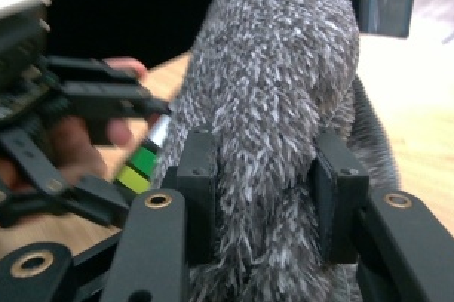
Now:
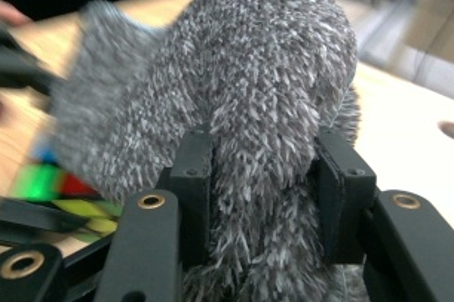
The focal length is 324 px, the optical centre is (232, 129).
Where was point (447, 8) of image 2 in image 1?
out of view
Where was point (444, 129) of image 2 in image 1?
out of view
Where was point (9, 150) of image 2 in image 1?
hidden
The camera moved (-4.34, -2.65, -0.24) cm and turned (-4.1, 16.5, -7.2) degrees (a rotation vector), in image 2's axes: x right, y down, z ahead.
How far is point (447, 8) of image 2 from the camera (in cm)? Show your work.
In image 1: out of view, so can't triangulate
Depth by eye ≈ 134.0 cm
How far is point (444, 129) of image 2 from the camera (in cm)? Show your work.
In image 1: out of view, so can't triangulate
Depth by eye ≈ 42.2 cm
